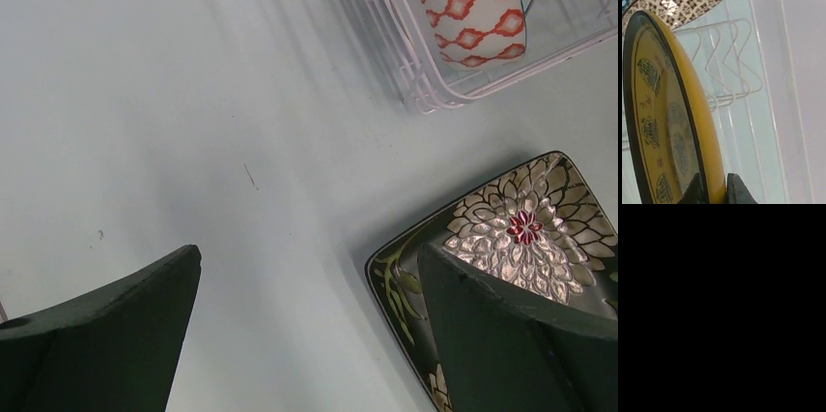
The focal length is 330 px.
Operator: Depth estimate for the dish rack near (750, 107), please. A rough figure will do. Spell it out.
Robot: Fifty centimetres.
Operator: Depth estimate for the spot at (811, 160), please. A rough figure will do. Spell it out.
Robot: Fifty-three centimetres.
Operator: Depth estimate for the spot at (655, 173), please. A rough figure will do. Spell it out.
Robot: Twenty centimetres.
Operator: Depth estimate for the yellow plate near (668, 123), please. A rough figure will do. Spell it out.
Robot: Eighteen centimetres.
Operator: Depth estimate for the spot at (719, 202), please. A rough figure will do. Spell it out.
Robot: Eleven centimetres.
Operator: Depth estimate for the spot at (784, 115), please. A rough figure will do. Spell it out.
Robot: Fifty-four centimetres.
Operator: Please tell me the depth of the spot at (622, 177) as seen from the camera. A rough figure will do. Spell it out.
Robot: Thirty-four centimetres.
